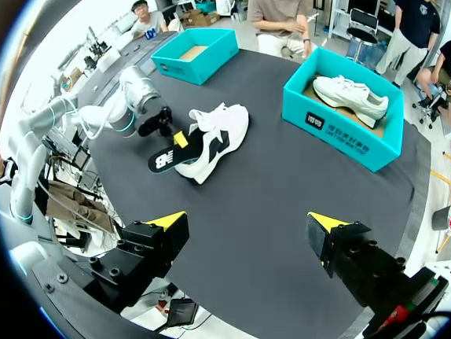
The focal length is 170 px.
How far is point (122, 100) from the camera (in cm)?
39.3
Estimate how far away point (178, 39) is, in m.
0.738
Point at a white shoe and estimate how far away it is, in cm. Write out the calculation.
Location: (224, 126)
Edge pixels: (201, 183), (223, 103)
Apparent size = sqrt((223 - 201)^2 + (183 - 103)^2) = 83 px
Actual size ≈ 25.4 cm
Distance from the camera = focal length * actual size / apparent size = 170 * 25.4 / 83 = 52.0 cm
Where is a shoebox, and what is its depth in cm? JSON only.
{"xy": [375, 146], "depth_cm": 34.0}
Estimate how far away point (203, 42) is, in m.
0.792
